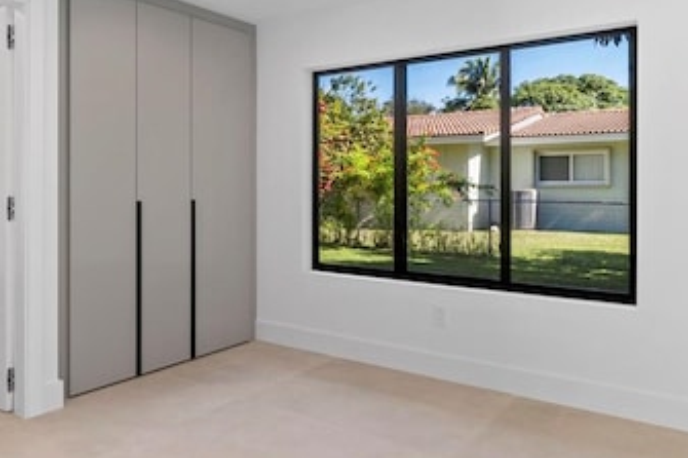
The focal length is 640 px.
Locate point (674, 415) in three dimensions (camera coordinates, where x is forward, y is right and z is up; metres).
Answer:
(3.63, 1.69, -0.95)

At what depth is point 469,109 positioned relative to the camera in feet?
14.5

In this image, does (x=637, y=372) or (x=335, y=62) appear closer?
(x=637, y=372)

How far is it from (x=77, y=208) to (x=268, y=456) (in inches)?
71.9

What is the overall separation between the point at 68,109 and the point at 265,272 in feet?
6.99

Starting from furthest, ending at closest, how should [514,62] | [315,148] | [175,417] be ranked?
1. [315,148]
2. [514,62]
3. [175,417]

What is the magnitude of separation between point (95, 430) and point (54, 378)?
480 mm

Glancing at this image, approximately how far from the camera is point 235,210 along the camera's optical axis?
4.97 meters

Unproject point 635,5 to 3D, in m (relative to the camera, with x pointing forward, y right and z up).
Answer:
(3.58, 1.58, 1.23)

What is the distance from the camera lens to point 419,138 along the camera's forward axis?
15.3ft

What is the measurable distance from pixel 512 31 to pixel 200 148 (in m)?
2.27

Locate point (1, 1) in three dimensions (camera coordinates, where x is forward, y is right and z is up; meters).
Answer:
(3.21, -1.87, 1.24)

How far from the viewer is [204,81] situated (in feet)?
15.1

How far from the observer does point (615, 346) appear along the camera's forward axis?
3786mm

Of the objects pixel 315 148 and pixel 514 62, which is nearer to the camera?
pixel 514 62

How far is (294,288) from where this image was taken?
5.03m

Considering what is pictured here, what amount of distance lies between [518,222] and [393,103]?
1.23 metres

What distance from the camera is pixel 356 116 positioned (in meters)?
4.90

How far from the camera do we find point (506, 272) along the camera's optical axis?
4228 mm

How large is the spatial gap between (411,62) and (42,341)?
3034mm

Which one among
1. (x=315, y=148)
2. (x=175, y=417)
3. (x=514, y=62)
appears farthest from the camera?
(x=315, y=148)

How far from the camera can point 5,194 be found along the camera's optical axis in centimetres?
342
